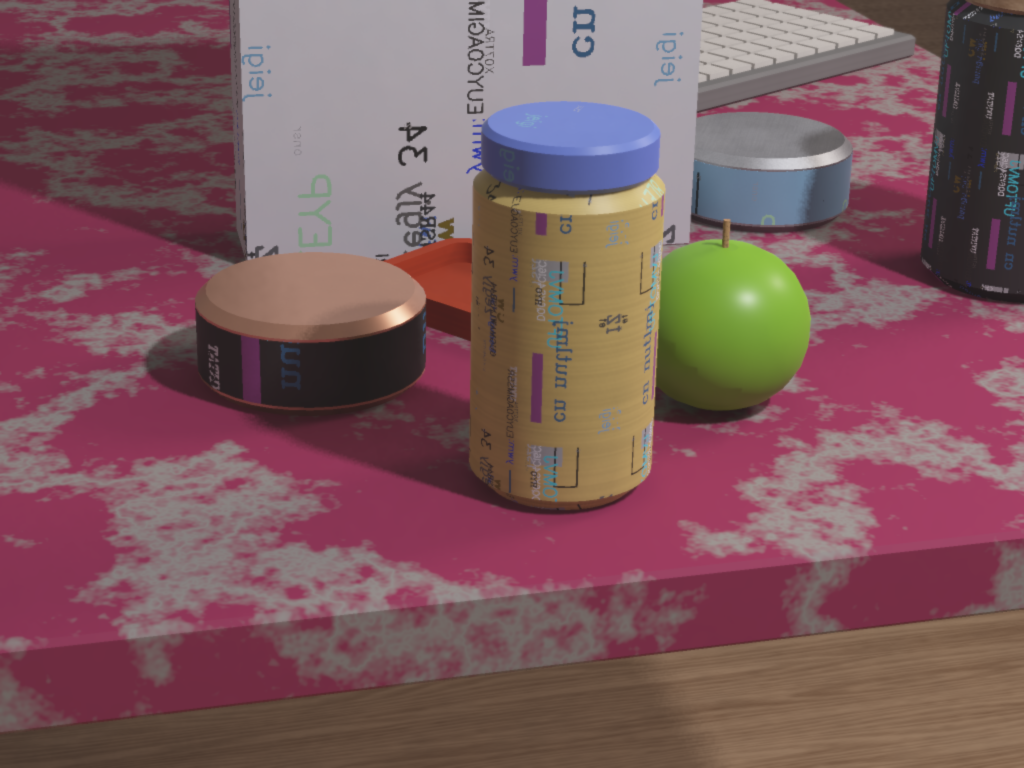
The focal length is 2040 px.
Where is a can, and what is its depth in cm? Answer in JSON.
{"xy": [311, 333], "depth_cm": 71.8}
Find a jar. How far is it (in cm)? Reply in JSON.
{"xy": [565, 302], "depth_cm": 63.3}
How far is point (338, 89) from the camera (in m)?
0.850
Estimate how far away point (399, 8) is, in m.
0.843
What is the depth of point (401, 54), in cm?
85.0
